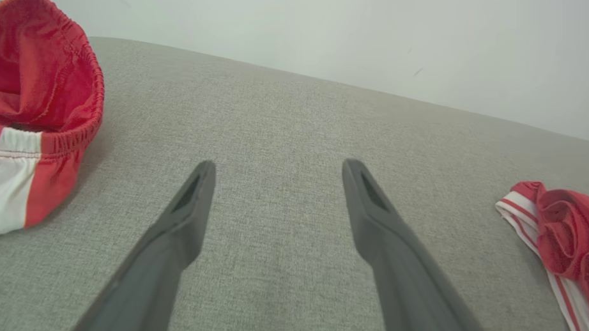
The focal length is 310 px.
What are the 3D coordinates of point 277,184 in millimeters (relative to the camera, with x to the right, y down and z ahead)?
(-13, 15, 240)

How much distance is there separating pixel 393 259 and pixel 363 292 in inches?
5.08

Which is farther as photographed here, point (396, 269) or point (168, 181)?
point (168, 181)

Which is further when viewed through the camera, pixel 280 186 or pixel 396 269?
pixel 280 186

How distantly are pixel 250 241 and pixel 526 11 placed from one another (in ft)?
2.129

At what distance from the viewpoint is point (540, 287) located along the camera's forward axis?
0.738 ft

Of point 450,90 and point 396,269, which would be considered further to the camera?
point 450,90

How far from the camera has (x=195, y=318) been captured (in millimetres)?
162

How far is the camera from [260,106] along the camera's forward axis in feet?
1.068

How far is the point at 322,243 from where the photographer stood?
0.210 metres

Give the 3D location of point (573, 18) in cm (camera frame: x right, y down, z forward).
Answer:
(50.0, -26.2, 55.9)

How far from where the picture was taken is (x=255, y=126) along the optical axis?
11.55 inches

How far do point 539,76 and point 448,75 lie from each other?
7.03 inches

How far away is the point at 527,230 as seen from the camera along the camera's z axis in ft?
0.850

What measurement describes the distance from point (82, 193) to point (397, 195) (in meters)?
0.233

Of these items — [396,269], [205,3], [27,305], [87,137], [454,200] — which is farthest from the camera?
[205,3]

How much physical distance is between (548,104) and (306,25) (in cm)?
52.6

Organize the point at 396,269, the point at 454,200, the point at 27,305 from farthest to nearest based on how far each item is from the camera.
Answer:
1. the point at 454,200
2. the point at 27,305
3. the point at 396,269

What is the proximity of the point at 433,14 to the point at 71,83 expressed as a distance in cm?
57.7

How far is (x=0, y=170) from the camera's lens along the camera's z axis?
15.6 centimetres

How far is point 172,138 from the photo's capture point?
0.834ft

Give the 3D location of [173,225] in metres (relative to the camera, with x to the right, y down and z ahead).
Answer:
(-0.031, 0.016, 0.079)

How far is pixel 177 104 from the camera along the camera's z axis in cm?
29.7
